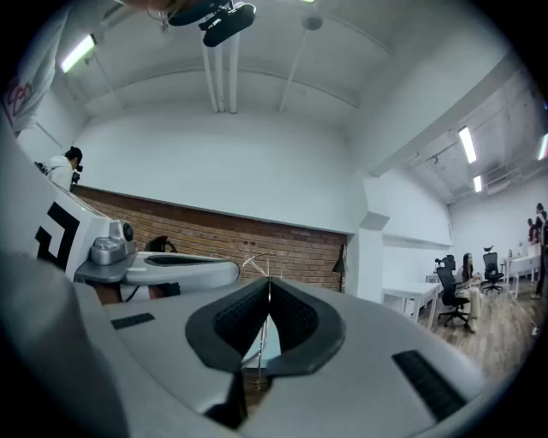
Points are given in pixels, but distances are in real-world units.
1. What's the length of the vector from point x=261, y=163 to point x=206, y=156?
580 mm
2. What's the length of the vector from point x=260, y=251 to point x=197, y=175?
951 mm
3. What's the length of the vector from point x=306, y=121 to point x=282, y=217?
1525 mm
4. Find the distance between point x=261, y=163 and the camera.
1269 mm
5. Find the depth of point x=260, y=251.
1180 mm
6. Which is nearest the camera out of point x=179, y=227 and point x=306, y=121?
Point x=179, y=227
7. Quick one: depth of point x=197, y=175?
1111 mm
